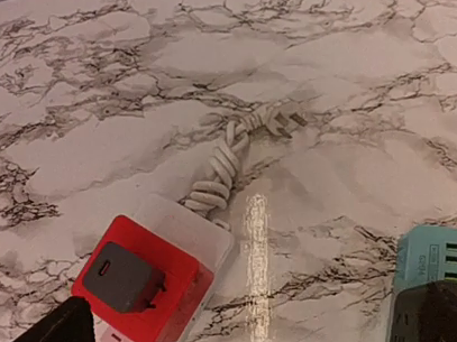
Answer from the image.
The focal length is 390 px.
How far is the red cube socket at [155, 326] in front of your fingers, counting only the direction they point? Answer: 5.7 cm
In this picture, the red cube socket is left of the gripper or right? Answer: left
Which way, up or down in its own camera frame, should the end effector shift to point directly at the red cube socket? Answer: down
